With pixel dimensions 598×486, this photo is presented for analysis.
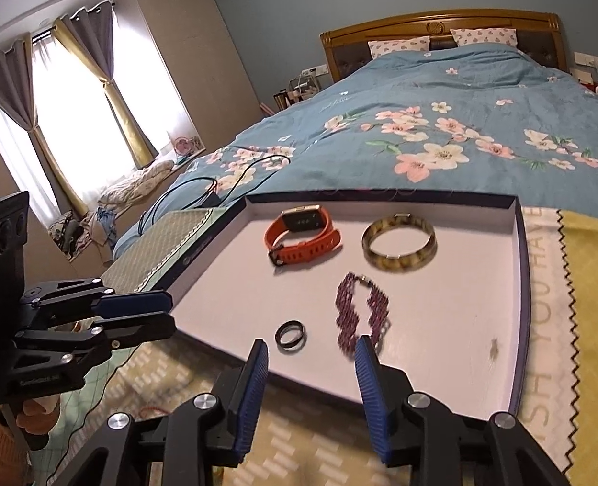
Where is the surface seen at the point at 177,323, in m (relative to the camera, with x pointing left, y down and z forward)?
(0.117, 0.074, 0.257)

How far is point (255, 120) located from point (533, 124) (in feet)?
8.669

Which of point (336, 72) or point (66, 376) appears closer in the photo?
point (66, 376)

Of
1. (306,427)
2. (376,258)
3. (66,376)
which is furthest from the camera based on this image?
(376,258)

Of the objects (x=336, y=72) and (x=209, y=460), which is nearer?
(x=209, y=460)

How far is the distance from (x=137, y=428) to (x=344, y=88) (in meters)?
1.686

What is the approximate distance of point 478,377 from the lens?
5.04 inches

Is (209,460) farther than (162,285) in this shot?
No

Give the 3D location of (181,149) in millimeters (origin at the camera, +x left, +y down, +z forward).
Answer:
(1058, -864, 2428)

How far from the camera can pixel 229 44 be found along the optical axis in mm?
2382

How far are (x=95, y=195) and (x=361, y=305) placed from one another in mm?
2581

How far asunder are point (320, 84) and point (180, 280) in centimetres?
252.0

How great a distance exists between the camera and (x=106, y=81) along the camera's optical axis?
1827 millimetres

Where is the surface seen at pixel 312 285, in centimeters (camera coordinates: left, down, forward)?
(-1.1, 3.4, 23.5)

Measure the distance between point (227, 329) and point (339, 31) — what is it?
7.957 ft

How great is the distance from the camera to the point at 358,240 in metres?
0.260

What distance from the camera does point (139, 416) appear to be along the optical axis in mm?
180

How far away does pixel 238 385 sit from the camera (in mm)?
85

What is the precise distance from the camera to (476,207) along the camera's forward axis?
0.702 feet

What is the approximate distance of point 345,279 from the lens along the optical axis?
0.219m

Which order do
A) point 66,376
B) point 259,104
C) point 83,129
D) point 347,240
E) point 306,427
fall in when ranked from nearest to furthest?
point 66,376, point 306,427, point 347,240, point 83,129, point 259,104

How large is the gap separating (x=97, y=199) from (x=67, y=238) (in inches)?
20.73

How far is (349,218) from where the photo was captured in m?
0.290
